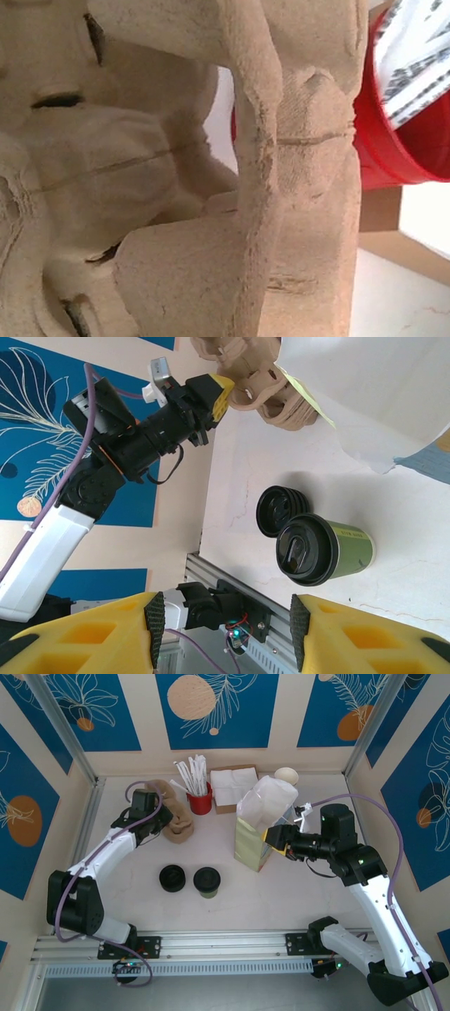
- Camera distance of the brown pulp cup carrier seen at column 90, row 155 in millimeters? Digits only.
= 150
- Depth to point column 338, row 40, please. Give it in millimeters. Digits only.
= 97
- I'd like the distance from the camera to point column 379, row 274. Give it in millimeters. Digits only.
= 361
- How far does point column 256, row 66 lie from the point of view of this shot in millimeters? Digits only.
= 75
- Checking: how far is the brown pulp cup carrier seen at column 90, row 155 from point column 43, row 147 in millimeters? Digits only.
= 14
